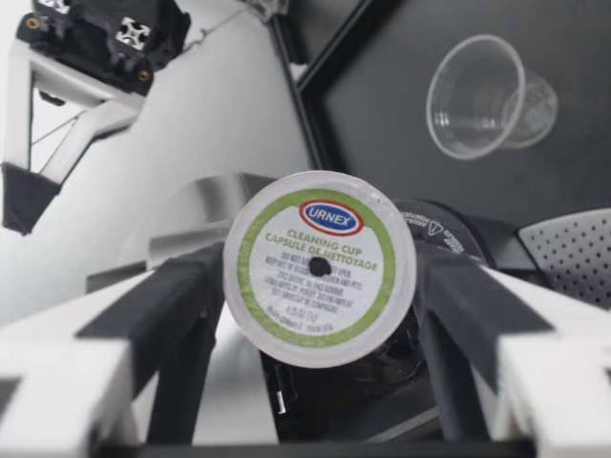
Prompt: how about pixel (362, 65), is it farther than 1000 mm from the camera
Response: No

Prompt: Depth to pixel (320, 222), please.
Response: Around 115 mm

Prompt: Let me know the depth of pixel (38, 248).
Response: Around 560 mm

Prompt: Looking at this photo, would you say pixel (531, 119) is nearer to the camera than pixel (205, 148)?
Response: Yes

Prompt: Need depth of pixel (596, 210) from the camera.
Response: Around 425 mm

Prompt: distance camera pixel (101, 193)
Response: Around 612 mm

